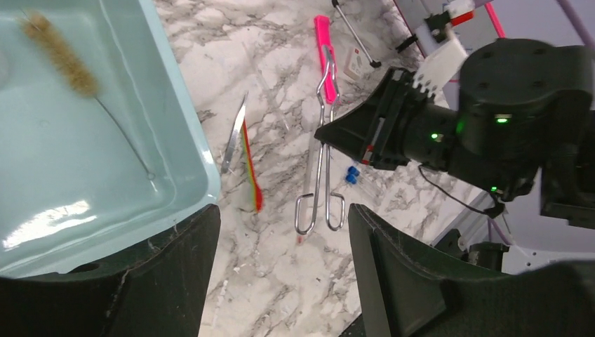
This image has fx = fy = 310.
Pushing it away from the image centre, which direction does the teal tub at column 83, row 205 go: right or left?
Left
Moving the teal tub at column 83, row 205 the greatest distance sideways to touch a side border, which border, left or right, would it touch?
Right
